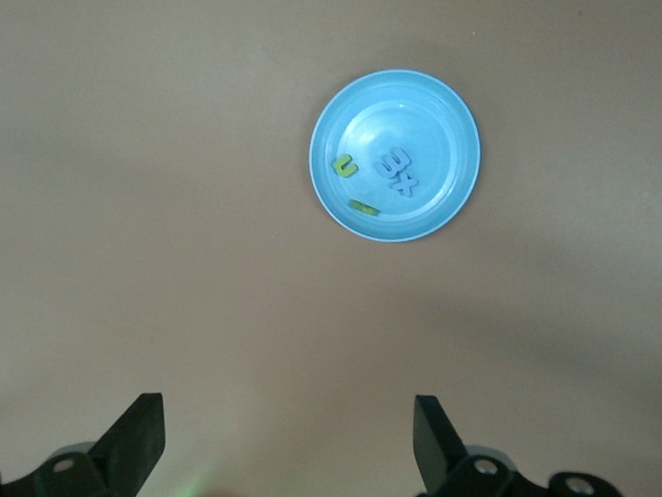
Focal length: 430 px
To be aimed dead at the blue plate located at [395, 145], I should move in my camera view up.
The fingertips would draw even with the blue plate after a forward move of 15 inches.
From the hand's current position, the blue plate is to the right.
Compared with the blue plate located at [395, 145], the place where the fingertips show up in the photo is lower.
